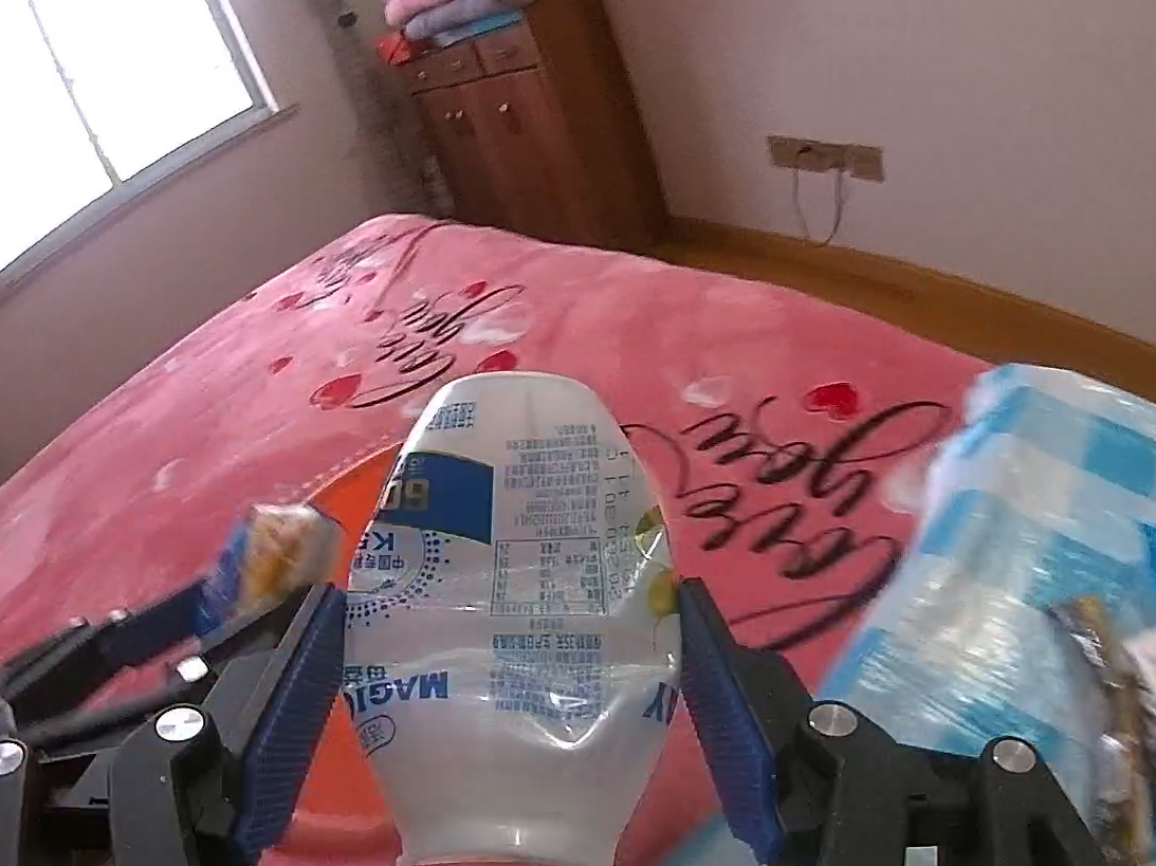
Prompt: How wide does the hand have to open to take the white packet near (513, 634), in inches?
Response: Roughly 2.3 in.

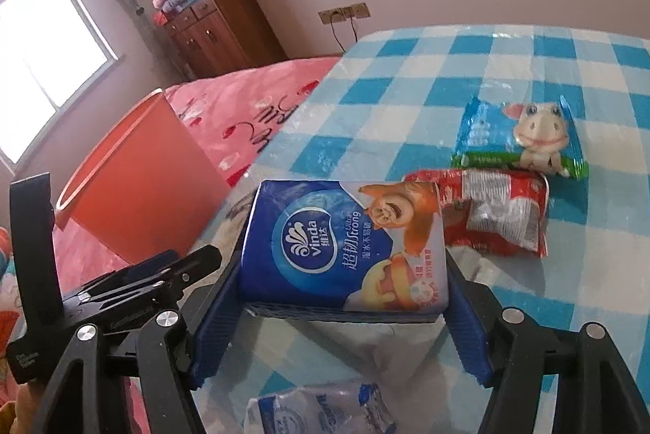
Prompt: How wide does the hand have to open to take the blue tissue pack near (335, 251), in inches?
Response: Roughly 2.7 in.

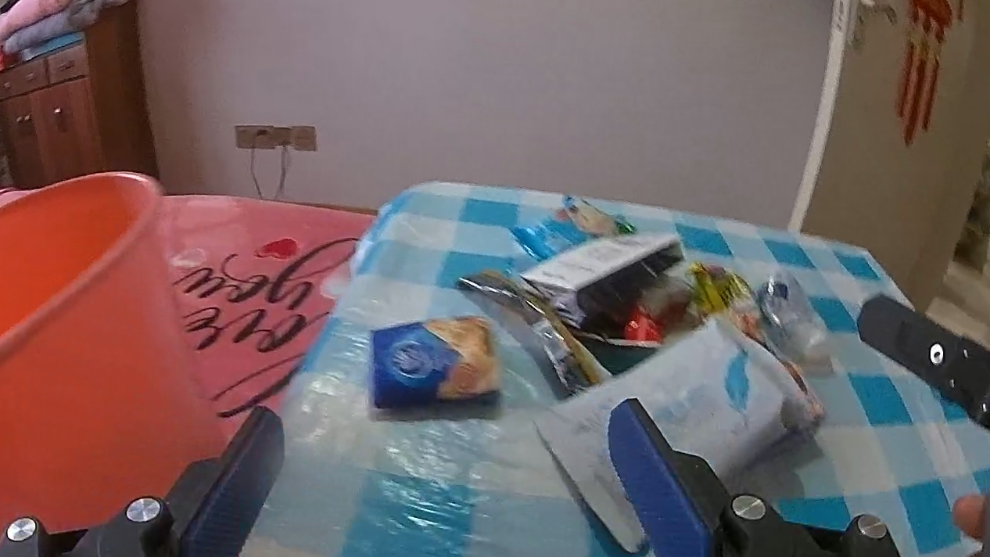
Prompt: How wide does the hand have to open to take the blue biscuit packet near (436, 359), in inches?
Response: Roughly 2.8 in.

